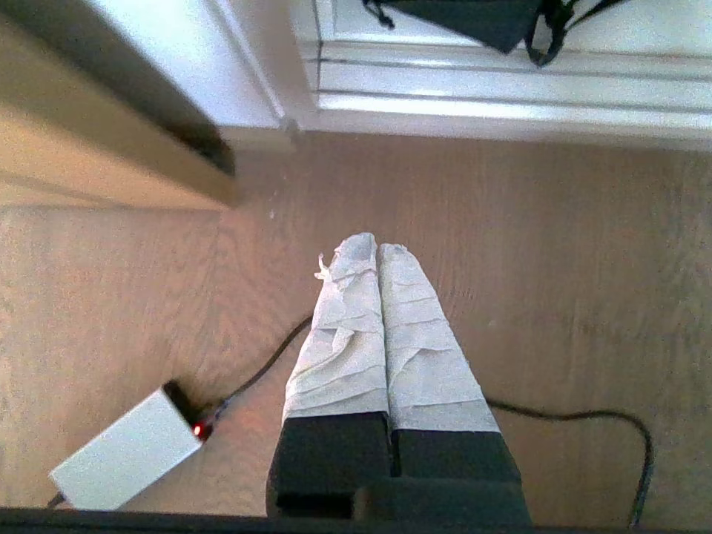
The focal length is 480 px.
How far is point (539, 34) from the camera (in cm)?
61.0
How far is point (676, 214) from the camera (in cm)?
68.7
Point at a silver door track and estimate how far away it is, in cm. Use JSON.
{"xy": [518, 81], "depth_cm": 62.8}
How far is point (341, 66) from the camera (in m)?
0.640
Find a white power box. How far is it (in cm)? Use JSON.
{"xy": [125, 452], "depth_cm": 67.3}
